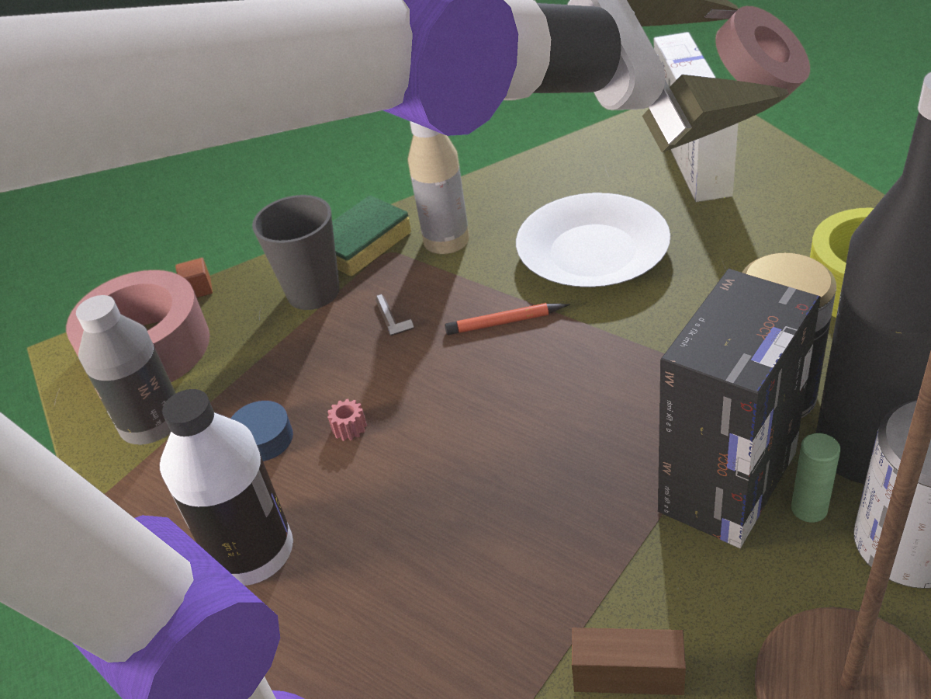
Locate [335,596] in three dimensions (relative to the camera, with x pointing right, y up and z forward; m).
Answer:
(-0.092, -0.175, 0.705)

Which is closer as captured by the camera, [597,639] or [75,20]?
[75,20]

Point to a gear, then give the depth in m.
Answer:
[347, 419], 0.803 m

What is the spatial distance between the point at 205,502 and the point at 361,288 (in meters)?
0.35

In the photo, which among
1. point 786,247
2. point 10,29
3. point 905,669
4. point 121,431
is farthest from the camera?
point 786,247

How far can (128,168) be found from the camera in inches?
119.86

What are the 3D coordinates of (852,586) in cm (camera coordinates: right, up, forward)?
(25.8, -15.8, 66.2)

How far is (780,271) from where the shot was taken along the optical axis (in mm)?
715

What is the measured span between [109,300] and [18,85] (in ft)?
1.59

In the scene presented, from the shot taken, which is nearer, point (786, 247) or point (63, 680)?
point (786, 247)

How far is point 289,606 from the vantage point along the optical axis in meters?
0.70

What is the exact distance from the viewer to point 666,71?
3.383ft

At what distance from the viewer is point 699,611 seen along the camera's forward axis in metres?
0.66

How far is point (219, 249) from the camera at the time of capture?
2672 mm

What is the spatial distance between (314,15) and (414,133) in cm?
47.7

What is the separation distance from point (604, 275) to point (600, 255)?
0.102 feet

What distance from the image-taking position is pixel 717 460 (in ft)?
2.12

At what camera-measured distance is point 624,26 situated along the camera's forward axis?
59.2 cm
